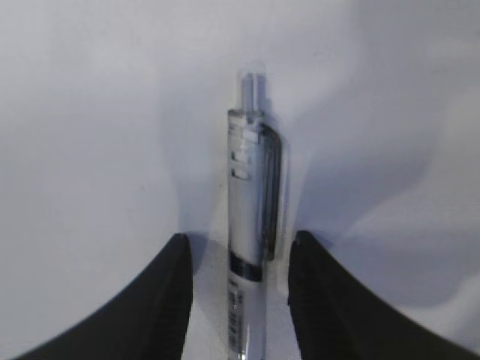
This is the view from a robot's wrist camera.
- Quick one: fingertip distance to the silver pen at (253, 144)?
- 3.6 centimetres
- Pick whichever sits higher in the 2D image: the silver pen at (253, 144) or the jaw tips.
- the silver pen at (253, 144)
